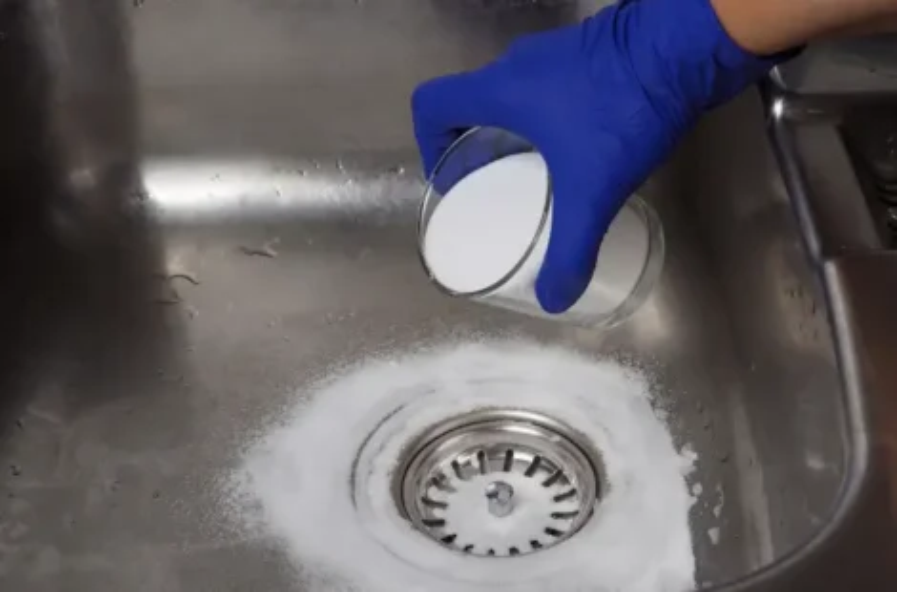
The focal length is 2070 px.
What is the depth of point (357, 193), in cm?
95.6
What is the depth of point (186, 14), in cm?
91.6
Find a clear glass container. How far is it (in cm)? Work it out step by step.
Position in the image: (518, 232)
Edges: (426, 191), (651, 287)
Apparent size = √((651 − 426)² + (287 − 191)²) = 245 px
Actual size ≈ 9.1 cm
Depth = focal length × actual size ÷ apparent size = 2070 × 9.1 ÷ 245 = 76.9 cm
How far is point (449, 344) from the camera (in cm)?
91.2
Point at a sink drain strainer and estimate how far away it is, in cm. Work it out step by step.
Position in the image: (499, 484)
Edges: (394, 486), (600, 480)
Apparent size = √((600 − 394)² + (486 − 480)²) = 206 px
Actual size ≈ 8.6 cm
Depth = focal length × actual size ÷ apparent size = 2070 × 8.6 ÷ 206 = 86.4 cm
